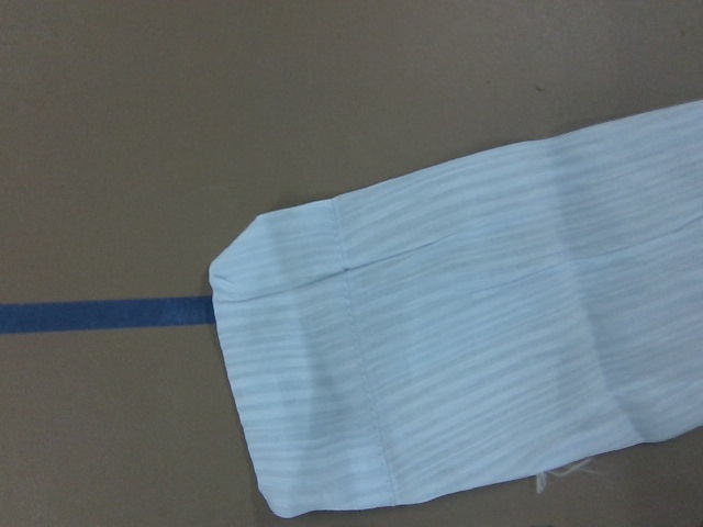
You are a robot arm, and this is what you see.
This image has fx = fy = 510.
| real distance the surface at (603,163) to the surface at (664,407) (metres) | 0.100 |
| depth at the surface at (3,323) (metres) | 0.172 |
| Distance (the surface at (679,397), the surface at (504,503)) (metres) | 0.082 |
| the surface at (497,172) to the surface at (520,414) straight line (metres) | 0.092 |
